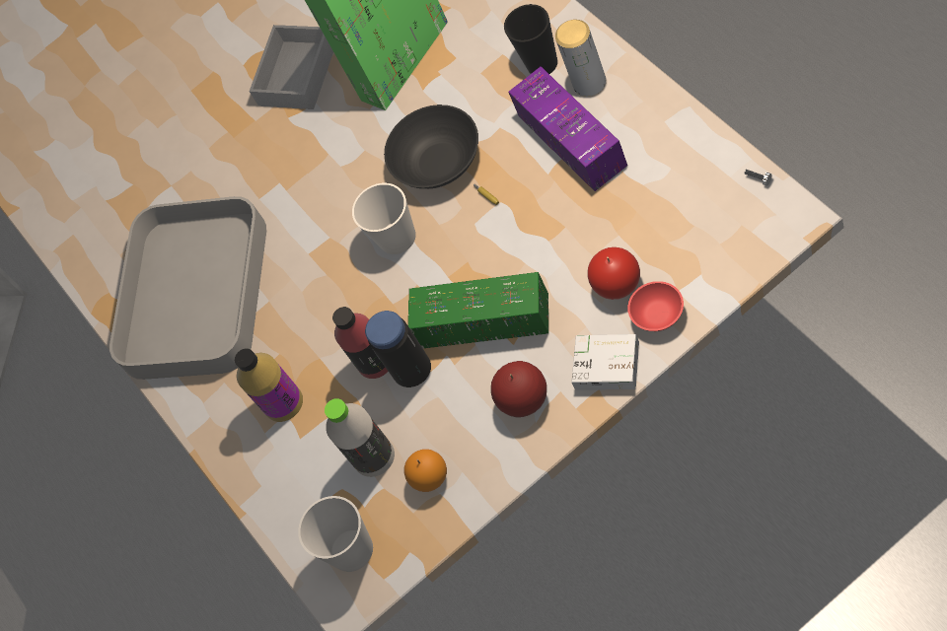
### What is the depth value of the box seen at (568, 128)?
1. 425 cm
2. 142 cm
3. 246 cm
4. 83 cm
3. 246 cm

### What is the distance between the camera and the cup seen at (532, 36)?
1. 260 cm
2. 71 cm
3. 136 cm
1. 260 cm

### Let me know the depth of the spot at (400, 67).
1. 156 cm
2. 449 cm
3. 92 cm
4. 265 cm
4. 265 cm

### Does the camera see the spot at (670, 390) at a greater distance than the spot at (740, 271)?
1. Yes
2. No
1. Yes

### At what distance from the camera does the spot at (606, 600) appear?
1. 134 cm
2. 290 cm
2. 290 cm

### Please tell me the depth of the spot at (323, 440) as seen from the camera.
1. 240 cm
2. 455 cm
1. 240 cm

